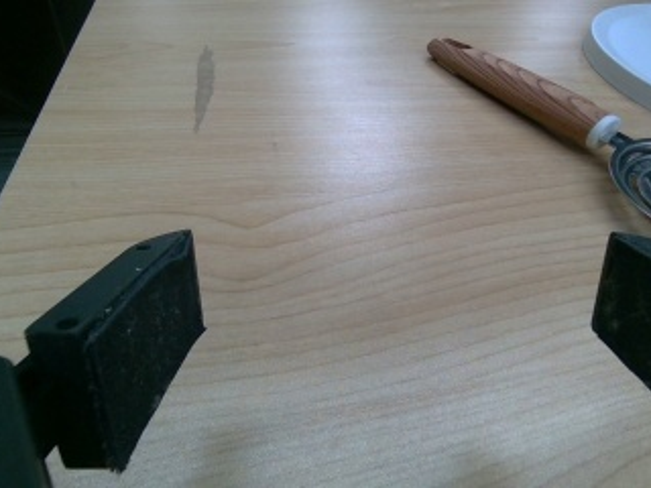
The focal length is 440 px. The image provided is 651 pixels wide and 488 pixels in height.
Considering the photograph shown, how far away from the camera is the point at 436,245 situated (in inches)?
6.55

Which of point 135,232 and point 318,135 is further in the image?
point 318,135

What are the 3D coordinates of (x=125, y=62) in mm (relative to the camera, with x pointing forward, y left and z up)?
(256, 113, 103)

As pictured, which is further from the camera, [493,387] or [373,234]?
[373,234]

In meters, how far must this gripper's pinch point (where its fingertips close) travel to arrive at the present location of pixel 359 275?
0.044

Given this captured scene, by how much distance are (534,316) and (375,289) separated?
0.178 feet

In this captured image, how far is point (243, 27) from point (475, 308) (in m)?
0.247

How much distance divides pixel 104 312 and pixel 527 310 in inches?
5.12

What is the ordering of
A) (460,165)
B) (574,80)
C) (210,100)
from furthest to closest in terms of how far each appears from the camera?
1. (574,80)
2. (210,100)
3. (460,165)

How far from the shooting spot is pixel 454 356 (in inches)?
5.30

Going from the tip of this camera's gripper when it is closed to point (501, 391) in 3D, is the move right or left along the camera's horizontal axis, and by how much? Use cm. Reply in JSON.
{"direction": "right", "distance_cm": 3.5}

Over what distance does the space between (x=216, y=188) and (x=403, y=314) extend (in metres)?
0.093

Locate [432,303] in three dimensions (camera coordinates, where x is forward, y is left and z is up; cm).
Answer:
(14.8, -3.6, -2.0)

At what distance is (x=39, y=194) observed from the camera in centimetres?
18.0

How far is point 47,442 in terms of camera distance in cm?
6.5

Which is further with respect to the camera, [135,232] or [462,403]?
[135,232]

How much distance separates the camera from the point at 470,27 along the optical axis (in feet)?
1.039

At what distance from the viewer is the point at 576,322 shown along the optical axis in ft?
0.471

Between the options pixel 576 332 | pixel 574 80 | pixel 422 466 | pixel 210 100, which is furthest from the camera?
pixel 574 80

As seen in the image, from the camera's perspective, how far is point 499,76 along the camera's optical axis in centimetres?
23.3

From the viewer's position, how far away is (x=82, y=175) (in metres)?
0.188

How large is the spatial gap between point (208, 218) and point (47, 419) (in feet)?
0.372

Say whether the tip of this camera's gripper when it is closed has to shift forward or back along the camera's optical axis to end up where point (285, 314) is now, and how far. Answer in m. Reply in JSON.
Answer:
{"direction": "forward", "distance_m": 0.032}

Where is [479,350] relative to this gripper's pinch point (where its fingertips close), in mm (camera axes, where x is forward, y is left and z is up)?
(23, -32, -26)

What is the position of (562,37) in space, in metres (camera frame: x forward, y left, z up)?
(0.311, -0.174, 0.151)

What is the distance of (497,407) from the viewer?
124 mm

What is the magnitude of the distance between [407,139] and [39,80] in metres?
1.231
